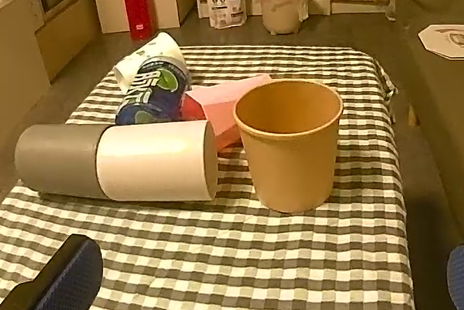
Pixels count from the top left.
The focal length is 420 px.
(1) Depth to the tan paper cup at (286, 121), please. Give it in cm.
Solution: The camera is 38.2 cm from the tan paper cup at (286, 121).
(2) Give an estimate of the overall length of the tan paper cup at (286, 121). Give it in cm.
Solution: I'd put the tan paper cup at (286, 121) at 11.7 cm.
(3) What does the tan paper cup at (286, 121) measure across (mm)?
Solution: I'd put it at 72 mm.
